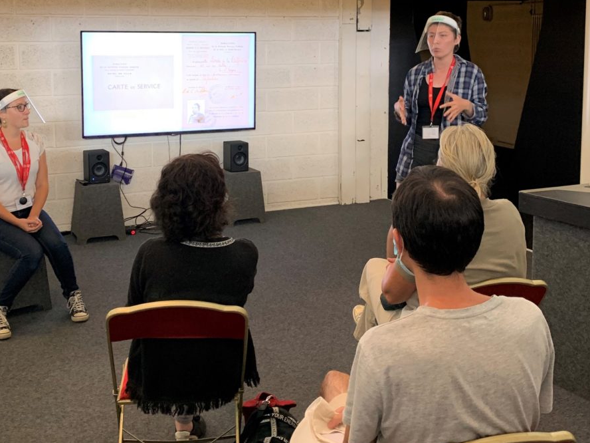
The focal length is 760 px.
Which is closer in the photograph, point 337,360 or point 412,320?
point 412,320

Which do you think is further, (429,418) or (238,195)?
(238,195)

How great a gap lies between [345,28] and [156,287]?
4.63 metres

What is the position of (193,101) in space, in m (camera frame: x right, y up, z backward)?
(-0.79, 0.93, -5.86)

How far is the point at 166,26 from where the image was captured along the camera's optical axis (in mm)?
5760

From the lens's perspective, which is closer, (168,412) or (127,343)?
(168,412)

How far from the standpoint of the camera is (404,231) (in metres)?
1.40

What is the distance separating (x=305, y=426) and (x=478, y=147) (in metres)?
1.04

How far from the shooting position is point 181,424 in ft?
8.68

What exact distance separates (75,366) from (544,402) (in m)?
2.37

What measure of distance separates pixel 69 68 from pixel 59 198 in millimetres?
971

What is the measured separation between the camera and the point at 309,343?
12.0 ft

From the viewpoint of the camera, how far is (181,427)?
2.64m

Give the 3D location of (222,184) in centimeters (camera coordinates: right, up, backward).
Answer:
(-23, 12, -237)

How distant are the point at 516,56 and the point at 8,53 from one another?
5.24m

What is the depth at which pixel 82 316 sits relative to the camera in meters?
3.92

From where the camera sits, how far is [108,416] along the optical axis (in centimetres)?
292

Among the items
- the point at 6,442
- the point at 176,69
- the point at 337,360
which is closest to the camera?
the point at 6,442

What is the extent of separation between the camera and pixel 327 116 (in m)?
6.53

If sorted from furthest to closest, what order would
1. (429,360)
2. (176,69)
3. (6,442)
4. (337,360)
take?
(176,69), (337,360), (6,442), (429,360)

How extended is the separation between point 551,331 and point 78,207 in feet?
11.7

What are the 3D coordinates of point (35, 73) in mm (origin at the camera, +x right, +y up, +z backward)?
(-1876, 1069, -5449)

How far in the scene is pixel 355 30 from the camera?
21.1 feet
